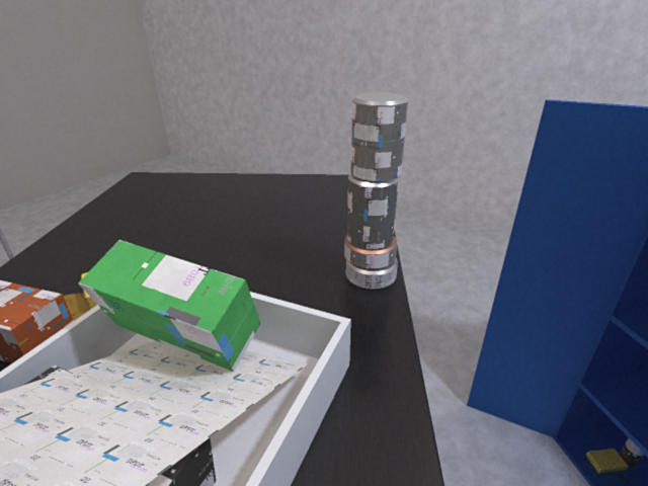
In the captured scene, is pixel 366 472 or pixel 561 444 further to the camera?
pixel 561 444

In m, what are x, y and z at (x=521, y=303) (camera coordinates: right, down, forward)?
(0.619, 0.188, 1.241)

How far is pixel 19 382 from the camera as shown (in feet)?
1.36

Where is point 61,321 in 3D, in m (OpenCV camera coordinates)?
(-0.353, 0.106, 0.534)

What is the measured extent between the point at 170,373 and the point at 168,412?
8.8 centimetres

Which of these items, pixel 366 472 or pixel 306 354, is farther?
pixel 306 354

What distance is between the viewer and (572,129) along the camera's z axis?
97.2 centimetres

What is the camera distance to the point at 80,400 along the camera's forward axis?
13.91 inches

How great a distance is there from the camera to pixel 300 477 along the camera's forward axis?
1.259 feet

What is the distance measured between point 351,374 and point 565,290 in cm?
94.6

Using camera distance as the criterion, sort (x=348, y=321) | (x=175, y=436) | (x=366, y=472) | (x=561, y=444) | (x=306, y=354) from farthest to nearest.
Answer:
(x=561, y=444) → (x=306, y=354) → (x=348, y=321) → (x=366, y=472) → (x=175, y=436)

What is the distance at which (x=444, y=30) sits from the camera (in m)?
2.42

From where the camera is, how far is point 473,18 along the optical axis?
7.587 feet

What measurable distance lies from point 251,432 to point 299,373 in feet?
0.30

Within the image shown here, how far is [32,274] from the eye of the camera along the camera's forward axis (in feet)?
2.26

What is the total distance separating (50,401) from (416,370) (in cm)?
38.7

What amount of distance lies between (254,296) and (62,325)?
0.27m

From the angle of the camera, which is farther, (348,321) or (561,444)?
(561,444)

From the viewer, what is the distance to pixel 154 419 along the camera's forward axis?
1.073 feet

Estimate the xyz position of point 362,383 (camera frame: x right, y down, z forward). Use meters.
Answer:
(0.047, 0.170, 0.481)

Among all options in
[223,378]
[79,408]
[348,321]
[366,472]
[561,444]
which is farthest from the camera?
[561,444]

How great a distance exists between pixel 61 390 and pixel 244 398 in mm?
171

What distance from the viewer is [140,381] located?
39.8 cm
